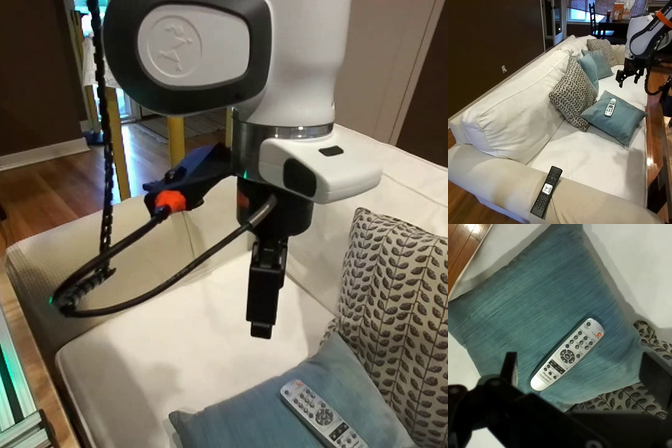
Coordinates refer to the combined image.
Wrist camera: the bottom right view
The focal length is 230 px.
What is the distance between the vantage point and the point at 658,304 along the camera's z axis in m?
0.545

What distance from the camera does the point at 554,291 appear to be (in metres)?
0.402

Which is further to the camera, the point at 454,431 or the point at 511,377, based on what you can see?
the point at 511,377

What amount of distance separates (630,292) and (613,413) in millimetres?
472

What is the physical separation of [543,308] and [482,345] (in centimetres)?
14.1

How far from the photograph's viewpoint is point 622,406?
0.467 m

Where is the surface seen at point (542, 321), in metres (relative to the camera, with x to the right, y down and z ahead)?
(-0.031, -0.026, 0.408)

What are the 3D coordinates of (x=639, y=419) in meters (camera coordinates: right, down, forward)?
(0.031, 0.033, 0.096)

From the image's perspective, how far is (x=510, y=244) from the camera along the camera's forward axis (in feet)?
1.592

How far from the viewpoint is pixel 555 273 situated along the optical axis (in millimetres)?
399

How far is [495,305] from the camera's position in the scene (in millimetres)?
404

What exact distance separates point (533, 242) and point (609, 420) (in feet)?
1.242

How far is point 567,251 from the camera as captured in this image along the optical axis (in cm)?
40.1

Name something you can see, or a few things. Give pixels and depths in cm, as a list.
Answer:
- pillow (521,314): 40.4 cm
- remote (567,354): 41.3 cm

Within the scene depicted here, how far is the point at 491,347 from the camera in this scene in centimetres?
42.6

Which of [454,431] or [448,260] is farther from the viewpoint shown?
[448,260]

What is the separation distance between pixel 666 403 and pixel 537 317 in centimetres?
29.4

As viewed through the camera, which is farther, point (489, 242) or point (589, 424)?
point (489, 242)
